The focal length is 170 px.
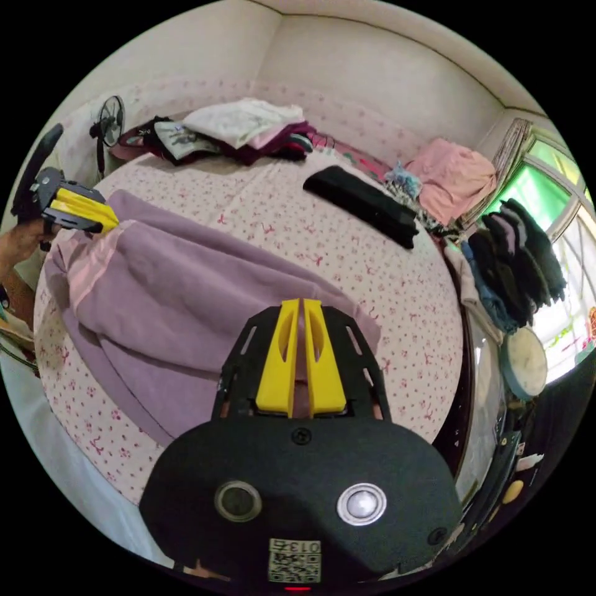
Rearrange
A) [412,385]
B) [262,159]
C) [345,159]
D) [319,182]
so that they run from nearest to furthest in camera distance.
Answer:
[412,385], [319,182], [262,159], [345,159]

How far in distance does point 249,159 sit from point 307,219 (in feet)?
1.021

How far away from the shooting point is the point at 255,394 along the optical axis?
0.062 metres

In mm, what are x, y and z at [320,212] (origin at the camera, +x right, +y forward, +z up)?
(52, 399, 225)

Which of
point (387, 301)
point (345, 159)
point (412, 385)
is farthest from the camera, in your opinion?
point (345, 159)

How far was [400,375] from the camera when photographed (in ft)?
0.812

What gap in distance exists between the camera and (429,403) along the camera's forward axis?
0.236 meters

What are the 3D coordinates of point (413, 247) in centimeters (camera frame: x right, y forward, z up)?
(34.1, 43.7, 16.3)

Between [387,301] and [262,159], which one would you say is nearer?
[387,301]

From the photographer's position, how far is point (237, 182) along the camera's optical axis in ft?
1.238

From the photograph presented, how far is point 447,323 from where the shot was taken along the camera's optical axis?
0.355 m

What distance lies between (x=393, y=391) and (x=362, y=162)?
6.093 feet

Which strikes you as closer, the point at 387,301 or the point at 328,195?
the point at 387,301

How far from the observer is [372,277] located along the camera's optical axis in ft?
1.104

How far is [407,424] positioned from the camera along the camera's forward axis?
8.25 inches

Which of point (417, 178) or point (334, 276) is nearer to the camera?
point (334, 276)

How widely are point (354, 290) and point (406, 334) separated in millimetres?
134

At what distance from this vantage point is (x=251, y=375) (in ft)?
0.226

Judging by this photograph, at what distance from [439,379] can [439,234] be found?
0.967 m

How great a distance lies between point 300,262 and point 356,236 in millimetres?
188

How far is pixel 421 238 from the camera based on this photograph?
1.787 feet

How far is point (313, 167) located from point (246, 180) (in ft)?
1.066

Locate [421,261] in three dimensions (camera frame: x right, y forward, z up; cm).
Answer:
(37.5, 44.9, 12.4)
